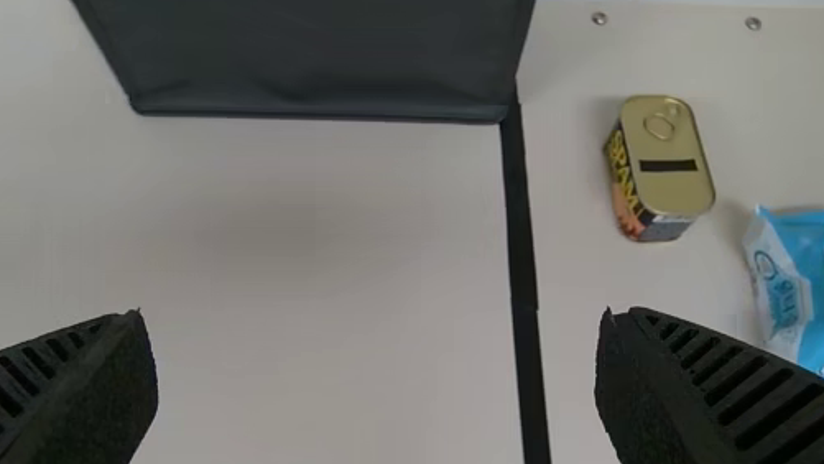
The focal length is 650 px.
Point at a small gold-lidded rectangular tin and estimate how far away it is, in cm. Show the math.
Position in the image: (657, 157)
Edge pixels: (647, 96), (671, 239)
Size in the image = sqrt((671 - 647)^2 + (239 - 96)^2) = 145 px
Actual size: about 10.7 cm
Distance from the camera = focal length * actual size / size in the image = 650 * 10.7 / 145 = 48.0 cm
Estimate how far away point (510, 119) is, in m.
0.513
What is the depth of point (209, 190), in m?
0.474
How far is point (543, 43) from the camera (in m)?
0.547
